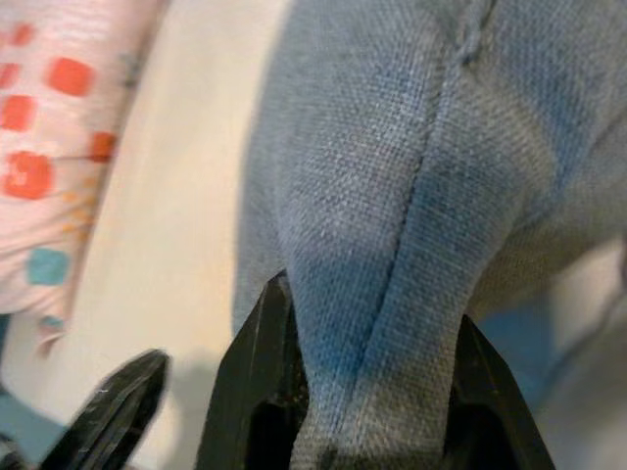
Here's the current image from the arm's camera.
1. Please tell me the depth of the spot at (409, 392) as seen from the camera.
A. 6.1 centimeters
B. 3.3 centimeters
A
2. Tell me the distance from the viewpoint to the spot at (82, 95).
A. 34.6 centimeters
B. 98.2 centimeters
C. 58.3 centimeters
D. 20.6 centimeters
C
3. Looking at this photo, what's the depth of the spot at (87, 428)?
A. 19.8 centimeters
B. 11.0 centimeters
A
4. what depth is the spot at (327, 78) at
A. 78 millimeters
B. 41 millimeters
A
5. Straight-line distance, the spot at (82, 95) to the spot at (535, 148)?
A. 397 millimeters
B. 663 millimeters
B
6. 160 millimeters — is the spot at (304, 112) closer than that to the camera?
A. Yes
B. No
A
